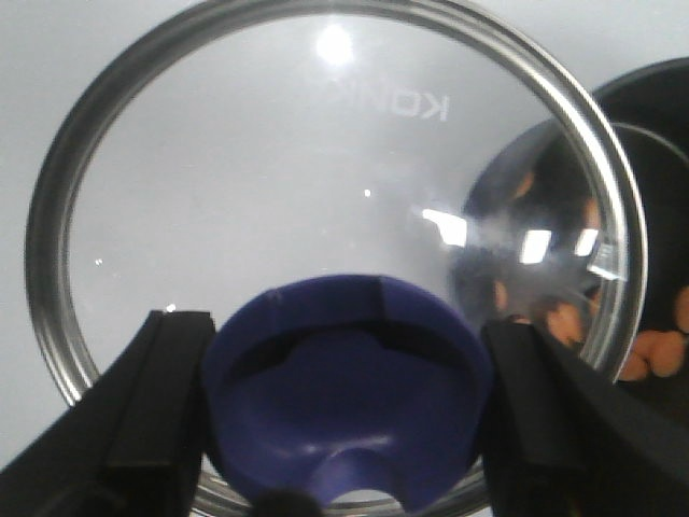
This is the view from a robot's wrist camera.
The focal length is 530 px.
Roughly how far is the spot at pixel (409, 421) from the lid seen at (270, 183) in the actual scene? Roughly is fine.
Measured in 3D, the distance from the spot at pixel (409, 421) to the lid seen at (270, 183) is 20 centimeters.

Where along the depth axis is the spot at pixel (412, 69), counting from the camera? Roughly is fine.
The spot at pixel (412, 69) appears at a camera distance of 29 centimeters.

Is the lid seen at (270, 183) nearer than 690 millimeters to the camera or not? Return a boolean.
true

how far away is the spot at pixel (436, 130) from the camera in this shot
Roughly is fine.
The spot at pixel (436, 130) has a depth from the camera of 29 centimeters.

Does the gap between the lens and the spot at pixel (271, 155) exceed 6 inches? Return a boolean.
true

